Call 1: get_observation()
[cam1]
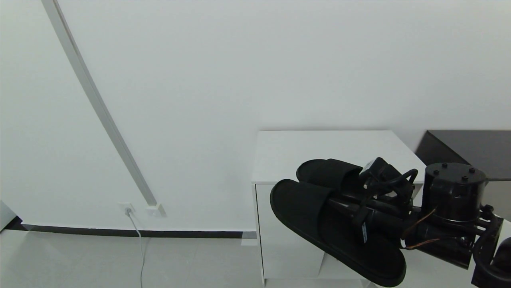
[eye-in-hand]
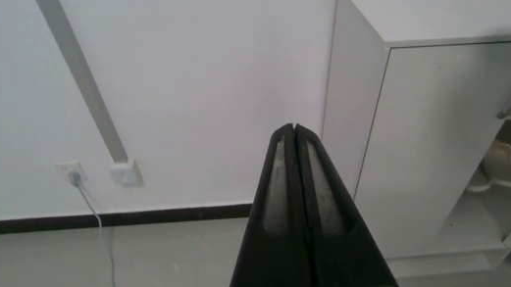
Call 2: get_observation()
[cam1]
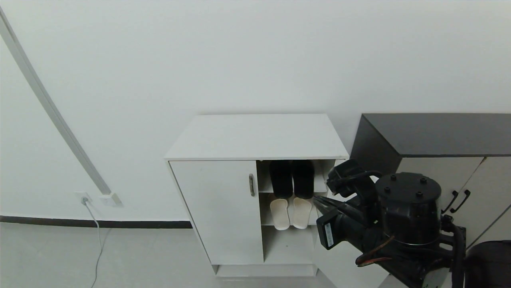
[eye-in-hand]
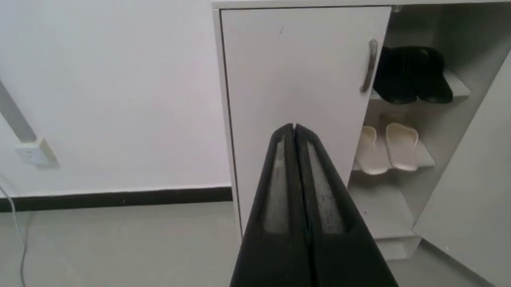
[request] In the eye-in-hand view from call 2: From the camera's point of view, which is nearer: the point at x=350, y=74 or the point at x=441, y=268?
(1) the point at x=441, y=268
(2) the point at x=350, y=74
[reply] 2
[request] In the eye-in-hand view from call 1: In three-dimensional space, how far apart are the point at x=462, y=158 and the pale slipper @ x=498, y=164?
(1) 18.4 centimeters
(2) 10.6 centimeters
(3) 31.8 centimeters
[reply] 3
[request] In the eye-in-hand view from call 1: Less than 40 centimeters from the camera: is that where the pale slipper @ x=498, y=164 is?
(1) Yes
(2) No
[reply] 2
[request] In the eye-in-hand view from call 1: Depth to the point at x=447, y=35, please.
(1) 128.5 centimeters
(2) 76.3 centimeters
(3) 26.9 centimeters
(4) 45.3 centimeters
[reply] 4
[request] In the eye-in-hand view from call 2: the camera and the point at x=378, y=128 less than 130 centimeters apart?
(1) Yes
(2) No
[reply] 1
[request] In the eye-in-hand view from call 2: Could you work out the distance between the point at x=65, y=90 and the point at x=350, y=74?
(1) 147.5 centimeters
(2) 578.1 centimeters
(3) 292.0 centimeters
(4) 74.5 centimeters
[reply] 4
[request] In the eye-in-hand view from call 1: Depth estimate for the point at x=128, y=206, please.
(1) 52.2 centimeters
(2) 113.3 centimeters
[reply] 2
